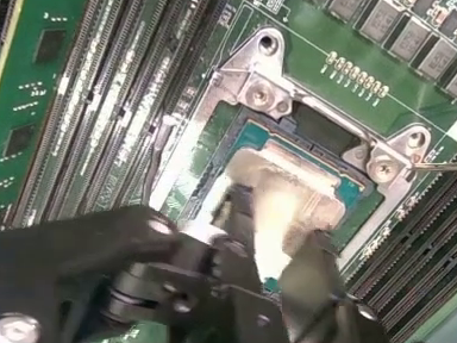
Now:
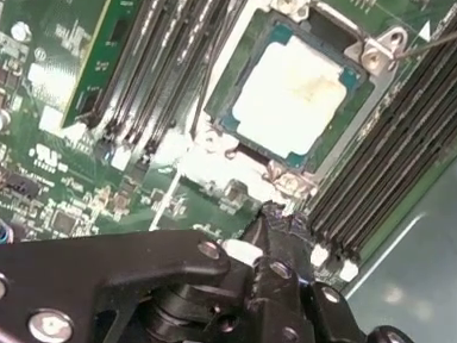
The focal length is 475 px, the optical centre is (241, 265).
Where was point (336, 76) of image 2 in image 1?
[330, 190]
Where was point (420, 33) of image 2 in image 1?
[449, 133]
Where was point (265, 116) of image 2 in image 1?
hidden
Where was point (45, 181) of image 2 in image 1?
out of view
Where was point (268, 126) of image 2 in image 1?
hidden
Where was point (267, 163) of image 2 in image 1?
hidden
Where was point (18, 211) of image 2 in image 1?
out of view
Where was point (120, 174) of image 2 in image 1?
hidden
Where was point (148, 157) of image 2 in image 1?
hidden
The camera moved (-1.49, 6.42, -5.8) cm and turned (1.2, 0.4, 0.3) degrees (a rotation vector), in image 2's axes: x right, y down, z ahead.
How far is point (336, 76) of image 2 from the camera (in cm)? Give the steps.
Same point in image 1: (330, 190)
Lens distortion: small
Without the rotation = (330, 190) rotated by (-1.2, -0.4, -0.3) degrees = (326, 200)
Parallax in y = 200 - 76 = 124 px
Pixels from centre = 200 - 265 = -65 px
Depth = (focal length · move down - pixels from centre · move ahead) / parallax = (475 · 6.42 - (-65) · (-5.8)) / 124 = (3049.5 - 377) / 124 = 2672.5 / 124 = 21.6 cm
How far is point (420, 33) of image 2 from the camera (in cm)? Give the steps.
Same point in image 1: (449, 133)
Lens distortion: small
Without the rotation = (449, 133) rotated by (-1.2, -0.4, -0.3) degrees = (443, 143)
Parallax in y = 143 - 33 = 110 px
Pixels from centre = 143 - 265 = -122 px
Depth = (focal length · move down - pixels from centre · move ahead) / parallax = (475 · 6.42 - (-122) · (-5.8)) / 110 = (3049.5 - 707.6) / 110 = 2341.9 / 110 = 21.3 cm
